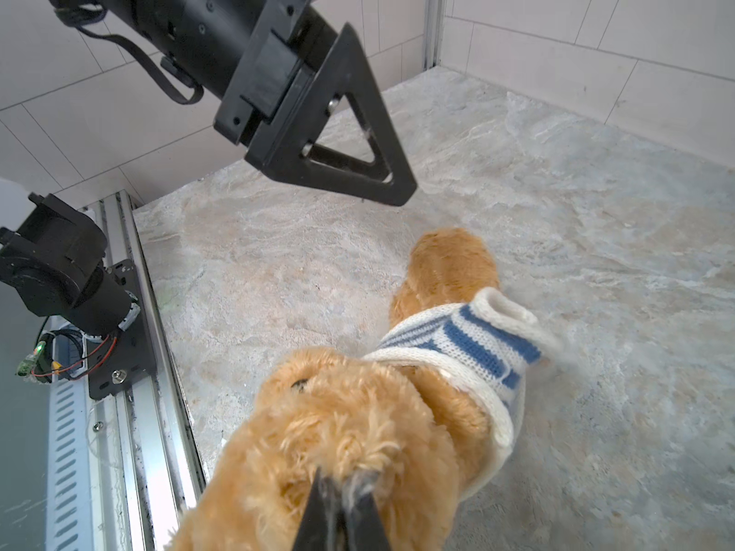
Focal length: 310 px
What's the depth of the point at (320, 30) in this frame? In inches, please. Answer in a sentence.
Looking through the camera, the point at (320, 30) is about 6.0 inches away.
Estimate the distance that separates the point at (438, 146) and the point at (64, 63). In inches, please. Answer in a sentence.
The segment joining the point at (438, 146) and the point at (64, 63) has a length of 23.1 inches.
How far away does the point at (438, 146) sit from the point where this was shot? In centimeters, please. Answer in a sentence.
In this image, the depth of the point at (438, 146) is roughly 55.5 centimeters.
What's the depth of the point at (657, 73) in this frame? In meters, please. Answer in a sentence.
Looking through the camera, the point at (657, 73) is about 0.507 meters away.
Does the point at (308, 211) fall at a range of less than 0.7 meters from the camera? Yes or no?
yes
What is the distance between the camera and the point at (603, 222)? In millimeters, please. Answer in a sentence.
Along the camera's viewing axis, the point at (603, 222) is 421 millimeters out.
